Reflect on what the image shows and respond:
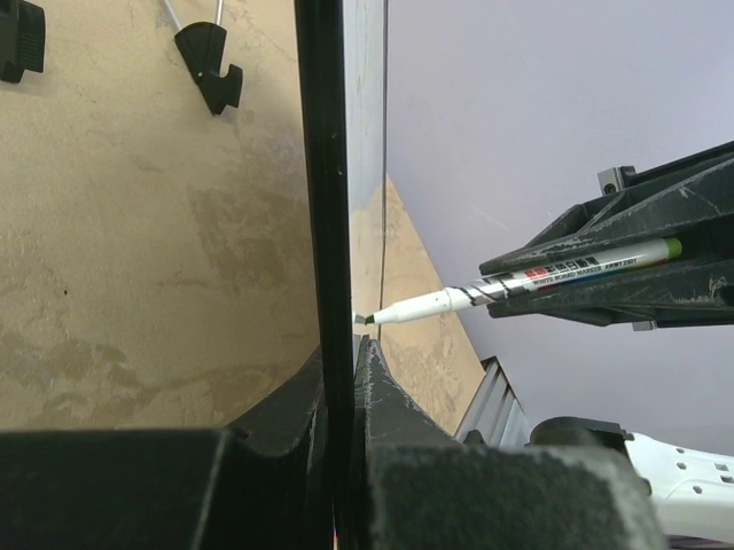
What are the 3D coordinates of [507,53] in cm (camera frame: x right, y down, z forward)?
(17.6, -29.9, 58.8)

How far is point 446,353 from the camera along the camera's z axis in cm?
55.4

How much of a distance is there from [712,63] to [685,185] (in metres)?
0.49

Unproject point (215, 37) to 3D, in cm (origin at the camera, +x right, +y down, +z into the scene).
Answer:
(-12.6, -19.1, 34.9)

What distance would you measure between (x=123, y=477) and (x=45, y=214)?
0.23 metres

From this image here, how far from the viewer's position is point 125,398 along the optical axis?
0.698 ft

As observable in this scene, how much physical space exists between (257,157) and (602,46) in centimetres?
45.5

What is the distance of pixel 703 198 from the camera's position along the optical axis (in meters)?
0.16

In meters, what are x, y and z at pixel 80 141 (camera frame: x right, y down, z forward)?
(-0.166, -0.078, 0.250)

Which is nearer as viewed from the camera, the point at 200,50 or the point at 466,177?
the point at 200,50

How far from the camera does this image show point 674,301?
158 mm

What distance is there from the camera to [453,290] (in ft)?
0.56

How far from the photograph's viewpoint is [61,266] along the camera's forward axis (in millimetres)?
213

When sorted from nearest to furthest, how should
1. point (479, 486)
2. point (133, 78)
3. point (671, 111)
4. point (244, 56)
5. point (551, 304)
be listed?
point (479, 486) < point (551, 304) < point (133, 78) < point (244, 56) < point (671, 111)

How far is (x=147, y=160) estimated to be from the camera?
0.28 m

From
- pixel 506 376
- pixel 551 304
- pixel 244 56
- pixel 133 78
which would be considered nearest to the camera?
pixel 551 304

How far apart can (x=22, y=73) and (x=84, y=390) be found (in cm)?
16.9

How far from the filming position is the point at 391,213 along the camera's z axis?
601 mm

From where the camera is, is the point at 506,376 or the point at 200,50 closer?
the point at 200,50

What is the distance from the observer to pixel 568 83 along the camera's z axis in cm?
56.8

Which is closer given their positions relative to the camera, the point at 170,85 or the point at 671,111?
the point at 170,85

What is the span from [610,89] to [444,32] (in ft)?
0.76

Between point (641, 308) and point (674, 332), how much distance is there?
18.87 inches
